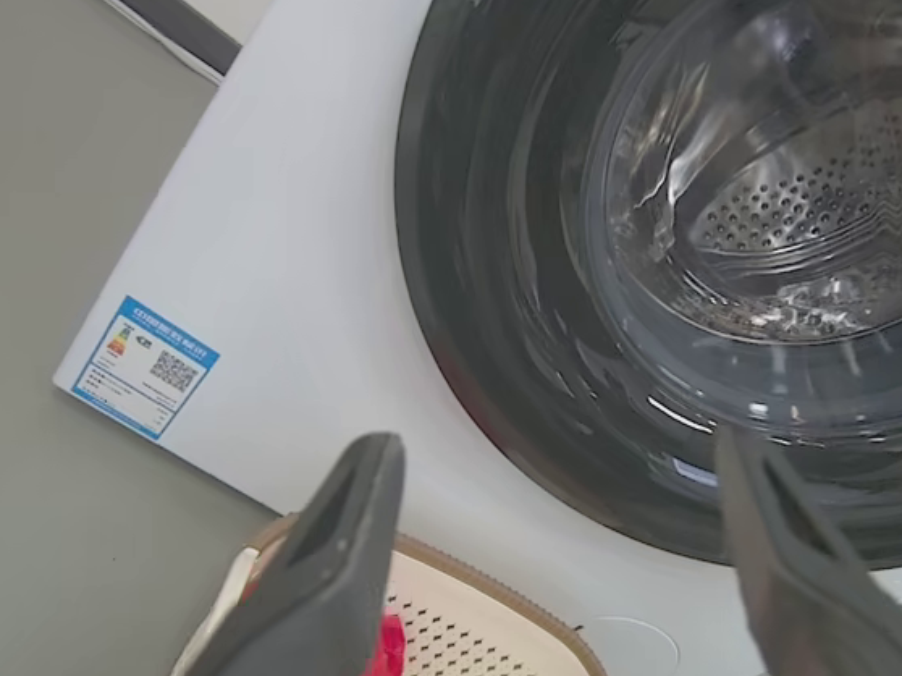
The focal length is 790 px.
Report x, y, z in centimetres for the blue-edged label, relative to the camera, with axes x right, y down, z forward.
Answer: (-27.8, 1.7, 53.6)
